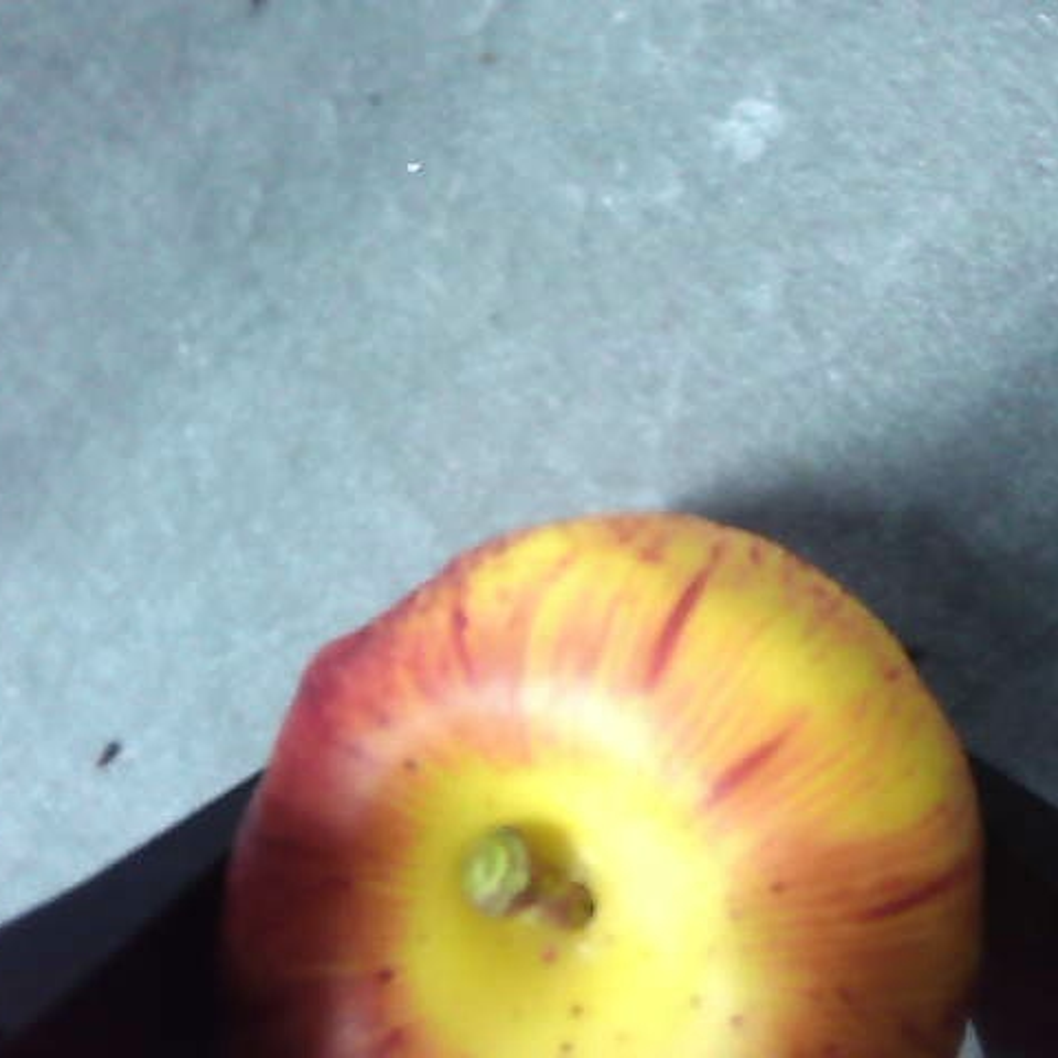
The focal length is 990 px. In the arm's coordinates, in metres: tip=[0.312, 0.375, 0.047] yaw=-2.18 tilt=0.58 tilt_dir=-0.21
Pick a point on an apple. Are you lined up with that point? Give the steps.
Apple: pixel (624, 816)
Going straight down, the gripper lands at: (627, 764)
Gap right in the image ≈ 0.012 m
Gap up in the image ≈ 0.001 m
Image right, in the arm's axes = (cos(yaw), sin(yaw)) = (cos(-2.18), sin(-2.18)) = (-0.572, -0.820)
Image up, in the arm's axes = (-sin(yaw), cos(yaw)) = (0.820, -0.572)
Move = gap right × image right + gap up × image up = 0.012 × (-0.572, -0.820) + 0.001 × (0.820, -0.572) = (-0.006, -0.010) m
New position = tip + move = (0.312, 0.375) + (-0.006, -0.010) = (0.306, 0.365) m
Length of the move = √((-0.006)² + (-0.010)²) = 0.012 m
Lined up (within 0.02 m)? 0.012 < 0.02, so yes
